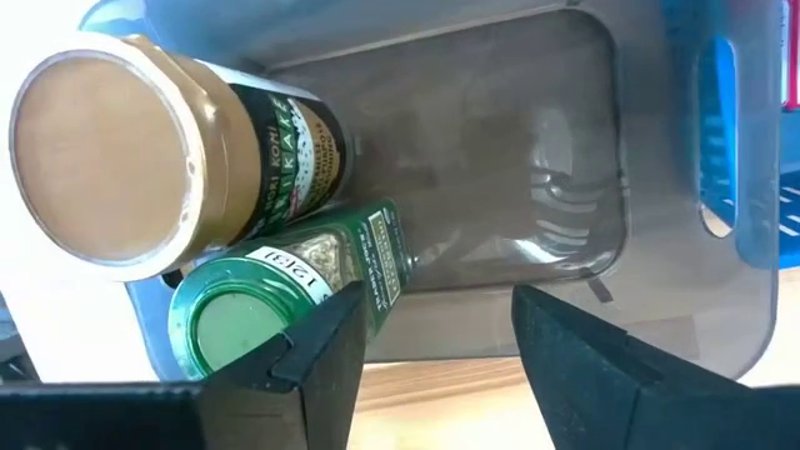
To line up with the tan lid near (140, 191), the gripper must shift left.
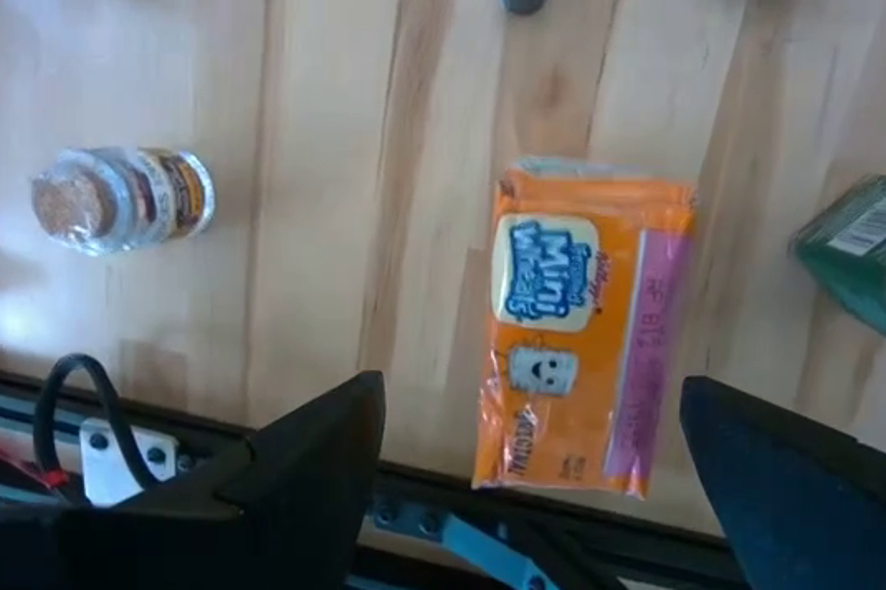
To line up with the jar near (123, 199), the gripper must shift left.
